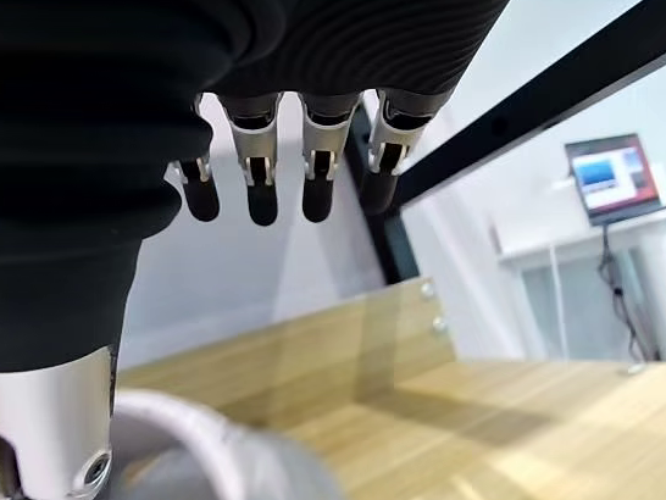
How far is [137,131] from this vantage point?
5.0cm

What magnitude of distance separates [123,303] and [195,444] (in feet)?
0.259

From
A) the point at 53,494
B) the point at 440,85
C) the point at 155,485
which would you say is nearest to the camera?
the point at 53,494

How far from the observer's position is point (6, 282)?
1.91 inches

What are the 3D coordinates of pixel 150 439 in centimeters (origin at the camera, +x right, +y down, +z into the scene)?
(-7.0, 7.3, 13.8)

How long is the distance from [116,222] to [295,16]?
4.3cm

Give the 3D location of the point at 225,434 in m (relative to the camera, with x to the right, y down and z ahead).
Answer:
(-0.035, 0.060, 0.118)

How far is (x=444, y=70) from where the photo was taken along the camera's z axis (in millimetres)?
85

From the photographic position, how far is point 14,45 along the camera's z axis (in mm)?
40

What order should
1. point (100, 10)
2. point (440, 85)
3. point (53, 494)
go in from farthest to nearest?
1. point (440, 85)
2. point (53, 494)
3. point (100, 10)

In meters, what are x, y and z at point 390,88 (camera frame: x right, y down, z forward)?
(0.012, -0.035, 0.089)

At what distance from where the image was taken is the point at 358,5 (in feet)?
0.214

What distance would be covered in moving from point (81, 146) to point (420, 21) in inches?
2.25

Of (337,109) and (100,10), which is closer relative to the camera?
(100,10)

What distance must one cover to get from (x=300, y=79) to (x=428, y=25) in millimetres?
25

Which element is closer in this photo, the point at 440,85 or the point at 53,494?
the point at 53,494

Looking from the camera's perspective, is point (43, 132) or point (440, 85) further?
point (440, 85)

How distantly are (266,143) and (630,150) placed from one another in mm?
1500

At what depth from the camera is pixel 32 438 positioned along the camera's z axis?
0.059 meters

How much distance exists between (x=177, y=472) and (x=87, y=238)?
128mm

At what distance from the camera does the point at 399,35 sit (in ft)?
0.237

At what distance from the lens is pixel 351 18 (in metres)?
0.067

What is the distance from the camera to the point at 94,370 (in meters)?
0.063
